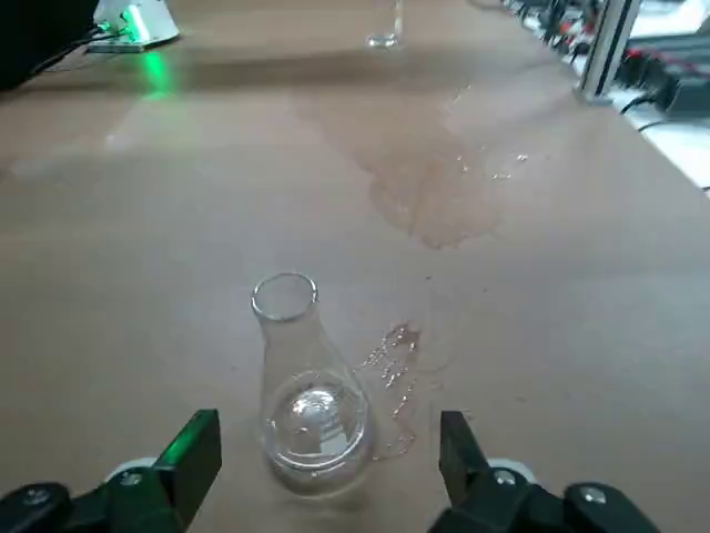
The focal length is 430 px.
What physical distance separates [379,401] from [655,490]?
7.61 inches

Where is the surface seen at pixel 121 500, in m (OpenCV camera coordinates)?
(-0.050, 0.050, 0.091)

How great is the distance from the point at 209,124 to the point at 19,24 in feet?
1.996

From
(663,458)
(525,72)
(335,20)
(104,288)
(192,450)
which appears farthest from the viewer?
(335,20)

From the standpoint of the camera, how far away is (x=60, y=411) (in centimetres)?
35.1

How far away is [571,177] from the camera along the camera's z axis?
56.4 cm

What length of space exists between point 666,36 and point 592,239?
2.002 feet

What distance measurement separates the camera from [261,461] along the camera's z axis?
312 millimetres

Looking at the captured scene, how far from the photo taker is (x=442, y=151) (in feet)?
2.077

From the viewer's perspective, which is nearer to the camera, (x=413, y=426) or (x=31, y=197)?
(x=413, y=426)

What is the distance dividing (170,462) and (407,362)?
27.6 centimetres

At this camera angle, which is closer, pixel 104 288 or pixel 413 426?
pixel 413 426

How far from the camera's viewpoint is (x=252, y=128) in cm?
72.6

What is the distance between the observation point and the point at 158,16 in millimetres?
1091

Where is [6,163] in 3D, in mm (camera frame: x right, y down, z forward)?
(-559, -167, 680)

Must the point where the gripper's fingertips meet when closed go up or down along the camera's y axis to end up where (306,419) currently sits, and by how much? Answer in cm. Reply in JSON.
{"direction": "down", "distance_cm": 6.3}

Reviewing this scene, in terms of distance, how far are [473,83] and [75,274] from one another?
28.81 inches

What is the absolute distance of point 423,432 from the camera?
0.321 m

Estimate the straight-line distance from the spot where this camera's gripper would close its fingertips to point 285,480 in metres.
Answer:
0.178

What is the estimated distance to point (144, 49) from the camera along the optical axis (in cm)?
110.4

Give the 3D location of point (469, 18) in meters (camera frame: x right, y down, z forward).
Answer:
(0.312, -0.687, 1.173)

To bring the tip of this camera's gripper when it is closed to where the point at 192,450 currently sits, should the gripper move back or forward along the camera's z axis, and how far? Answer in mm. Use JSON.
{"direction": "back", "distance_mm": 37}

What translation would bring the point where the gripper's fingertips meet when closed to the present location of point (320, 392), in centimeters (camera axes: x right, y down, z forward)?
(-2.1, 4.7, 19.5)

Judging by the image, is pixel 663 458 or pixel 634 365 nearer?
pixel 663 458

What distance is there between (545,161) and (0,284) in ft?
2.253

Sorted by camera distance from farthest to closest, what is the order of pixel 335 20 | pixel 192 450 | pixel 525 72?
pixel 335 20
pixel 525 72
pixel 192 450

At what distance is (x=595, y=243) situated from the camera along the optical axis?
466 mm
